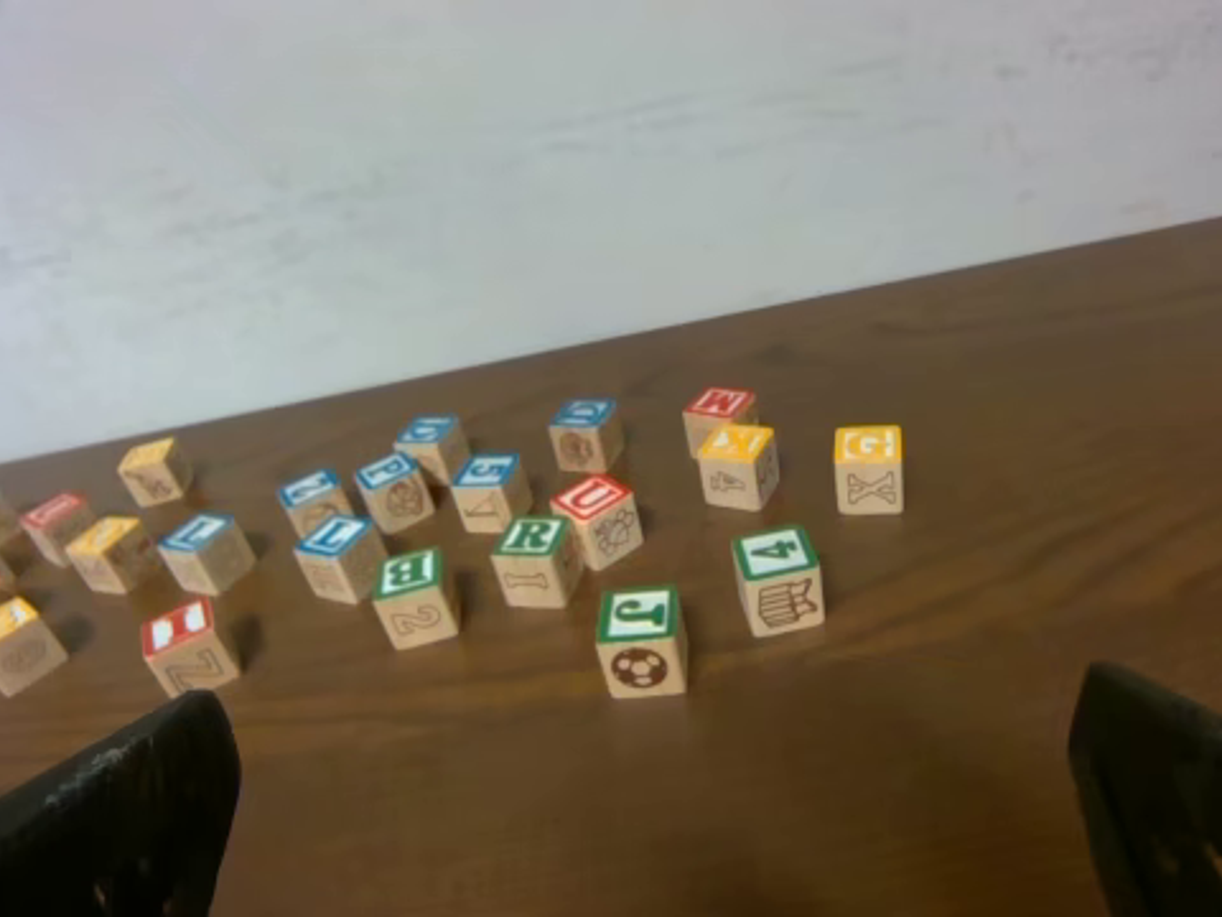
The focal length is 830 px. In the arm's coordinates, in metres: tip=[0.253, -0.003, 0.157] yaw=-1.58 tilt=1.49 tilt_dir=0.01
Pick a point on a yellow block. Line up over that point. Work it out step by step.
Yellow block: at (734, 444)
Where the gripper would land: below the image
Gap right in the image ~ 0.023 m
Gap up in the image ~ 0.291 m
Image right, in the arm's axes = (cos(yaw), sin(yaw)) = (cos(-1.58), sin(-1.58)) = (-0.009, -1.000)
Image up, in the arm's axes = (-sin(yaw), cos(yaw)) = (1.000, -0.009)
Move = gap right * image right + gap up * image up = 0.023 * (-0.009, -1.000) + 0.291 * (1.000, -0.009) = (0.291, -0.026) m
New position = tip + move = (0.253, -0.003) + (0.291, -0.026) = (0.544, -0.029) m
Length of the move = sqrt(0.291**2 + (-0.026)**2) = 0.292 m
Lined up already (within 0.02 m)? 0.292 >= 0.02, so no
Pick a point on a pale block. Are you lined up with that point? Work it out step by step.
Pale block: at (418, 602)
Where the gripper would land: below the image
Gap right in the image ~ -0.123 m
Gap up in the image ~ 0.215 m
Image right, in the arm's axes = (cos(yaw), sin(yaw)) = (cos(-1.58), sin(-1.58)) = (-0.009, -1.000)
Image up, in the arm's axes = (-sin(yaw), cos(yaw)) = (1.000, -0.009)
Move = gap right * image right + gap up * image up = -0.123 * (-0.009, -1.000) + 0.215 * (1.000, -0.009) = (0.216, 0.121) m
New position = tip + move = (0.253, -0.003) + (0.216, 0.121) = (0.469, 0.118) m
Length of the move = sqrt(0.216**2 + 0.121**2) = 0.248 m
Lined up (within 0.02 m)? 0.248 >= 0.02, so no
